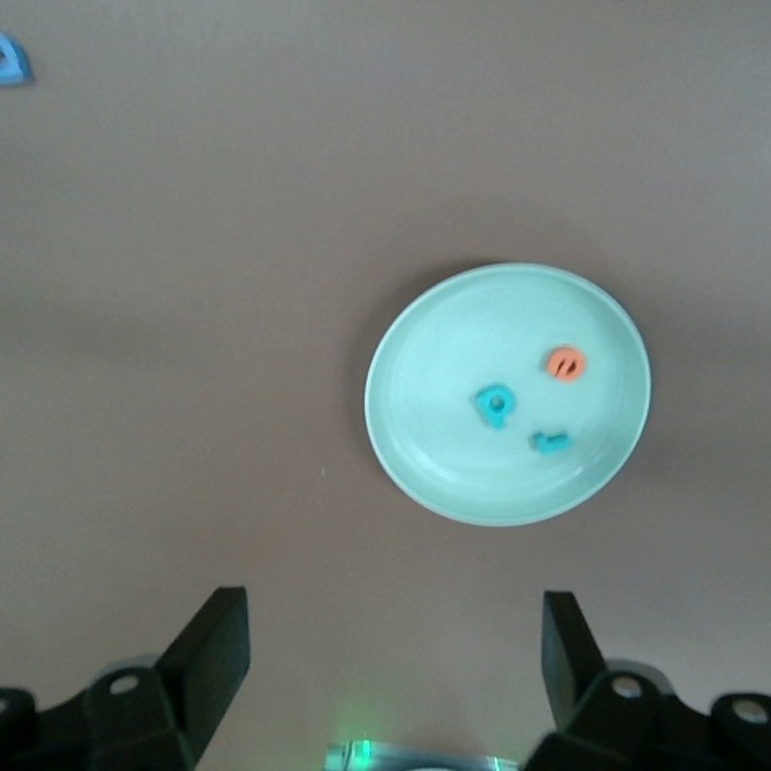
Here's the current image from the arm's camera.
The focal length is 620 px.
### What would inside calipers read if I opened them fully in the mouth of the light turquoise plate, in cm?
18.9 centimetres

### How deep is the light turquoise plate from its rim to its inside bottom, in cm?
2.1 centimetres

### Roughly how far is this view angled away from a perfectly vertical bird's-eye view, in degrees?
23 degrees

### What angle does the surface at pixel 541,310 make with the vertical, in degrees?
85 degrees

